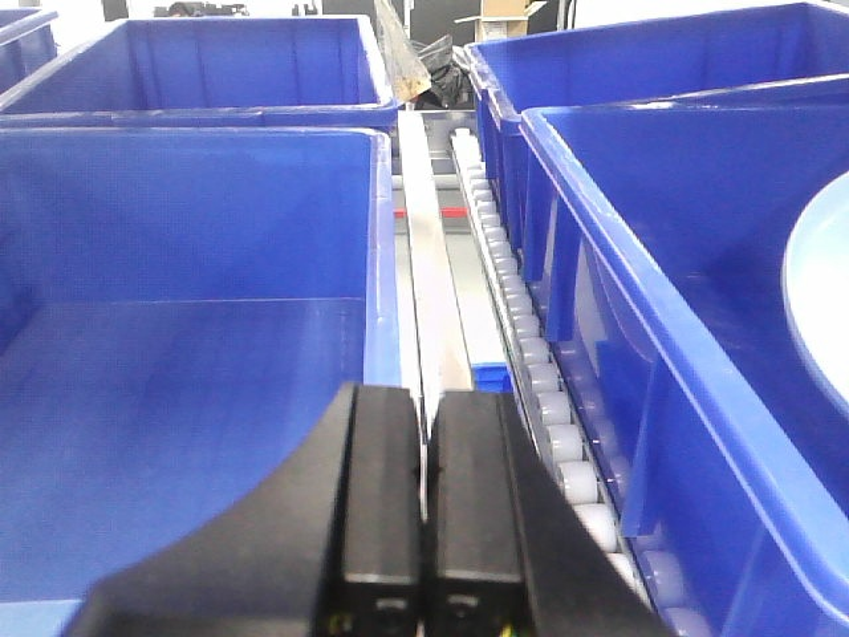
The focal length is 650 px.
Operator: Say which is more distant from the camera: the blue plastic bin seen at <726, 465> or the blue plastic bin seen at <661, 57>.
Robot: The blue plastic bin seen at <661, 57>, it's more distant.
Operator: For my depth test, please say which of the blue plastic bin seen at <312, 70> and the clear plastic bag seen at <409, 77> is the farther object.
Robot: I'd go with the blue plastic bin.
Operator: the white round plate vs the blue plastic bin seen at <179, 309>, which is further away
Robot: I think the blue plastic bin.
